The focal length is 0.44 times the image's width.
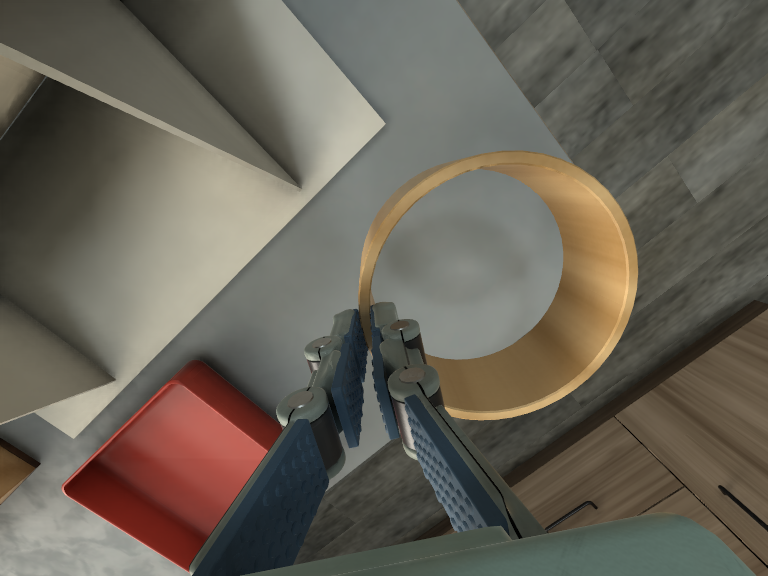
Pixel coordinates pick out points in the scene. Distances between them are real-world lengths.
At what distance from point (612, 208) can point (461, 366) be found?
0.439 ft

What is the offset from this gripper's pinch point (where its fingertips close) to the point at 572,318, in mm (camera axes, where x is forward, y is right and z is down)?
(53, 126, -7)

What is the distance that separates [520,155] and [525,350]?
0.445ft

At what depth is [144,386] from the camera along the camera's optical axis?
33.5 centimetres

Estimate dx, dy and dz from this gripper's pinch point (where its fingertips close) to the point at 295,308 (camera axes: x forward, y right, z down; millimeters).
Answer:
(148, -72, -8)

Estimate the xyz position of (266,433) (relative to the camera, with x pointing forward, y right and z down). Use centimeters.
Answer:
(32.4, -10.9, 13.4)

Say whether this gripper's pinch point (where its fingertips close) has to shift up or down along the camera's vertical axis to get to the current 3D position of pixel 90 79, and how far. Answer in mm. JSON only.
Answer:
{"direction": "up", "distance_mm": 96}

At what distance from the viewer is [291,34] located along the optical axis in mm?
252

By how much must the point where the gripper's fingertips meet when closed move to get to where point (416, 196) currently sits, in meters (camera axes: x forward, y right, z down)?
(-0.006, 0.022, -0.069)

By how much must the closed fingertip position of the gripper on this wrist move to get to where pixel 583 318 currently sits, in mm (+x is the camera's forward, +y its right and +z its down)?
(44, 128, -8)

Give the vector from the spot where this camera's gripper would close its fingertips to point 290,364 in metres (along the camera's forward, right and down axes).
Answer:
(0.165, -0.081, 0.046)

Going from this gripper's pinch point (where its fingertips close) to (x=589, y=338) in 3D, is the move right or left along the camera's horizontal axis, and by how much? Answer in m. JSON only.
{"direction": "right", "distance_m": 0.125}

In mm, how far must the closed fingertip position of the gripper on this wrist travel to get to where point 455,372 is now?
94

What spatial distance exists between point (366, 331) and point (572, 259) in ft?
0.474

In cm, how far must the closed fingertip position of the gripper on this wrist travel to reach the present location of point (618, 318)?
13.3

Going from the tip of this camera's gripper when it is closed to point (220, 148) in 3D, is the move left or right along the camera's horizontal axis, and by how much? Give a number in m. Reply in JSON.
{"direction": "left", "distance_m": 0.077}

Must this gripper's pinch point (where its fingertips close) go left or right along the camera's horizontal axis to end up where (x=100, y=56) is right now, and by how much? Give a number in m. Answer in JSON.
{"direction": "left", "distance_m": 0.104}

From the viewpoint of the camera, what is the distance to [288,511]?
3.40 inches

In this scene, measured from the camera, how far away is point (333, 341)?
0.147 m

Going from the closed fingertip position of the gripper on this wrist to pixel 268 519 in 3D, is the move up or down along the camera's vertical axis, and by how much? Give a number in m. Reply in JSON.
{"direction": "down", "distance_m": 0.026}
